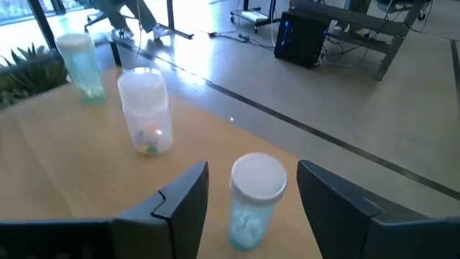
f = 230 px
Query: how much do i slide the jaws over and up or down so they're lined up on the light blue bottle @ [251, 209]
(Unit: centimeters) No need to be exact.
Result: Left: 0cm, down: 2cm.
